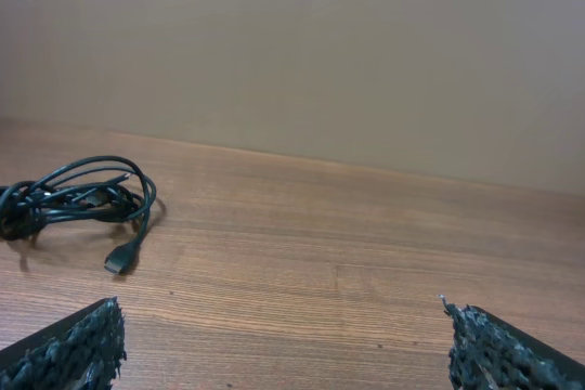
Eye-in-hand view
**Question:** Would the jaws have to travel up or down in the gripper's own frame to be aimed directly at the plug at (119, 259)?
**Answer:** down

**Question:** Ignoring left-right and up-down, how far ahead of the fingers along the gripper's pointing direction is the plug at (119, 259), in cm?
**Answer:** about 19.7 cm

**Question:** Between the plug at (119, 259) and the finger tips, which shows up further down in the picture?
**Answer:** the finger tips

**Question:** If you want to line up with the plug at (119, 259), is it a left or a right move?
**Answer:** left

